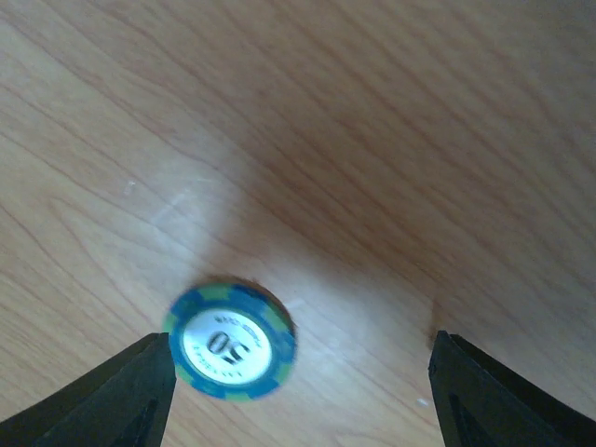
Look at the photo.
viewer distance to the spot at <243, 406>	11.6 cm.
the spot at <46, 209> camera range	10.1 cm.
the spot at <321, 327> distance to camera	10.3 cm.
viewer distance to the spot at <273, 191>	9.1 cm.
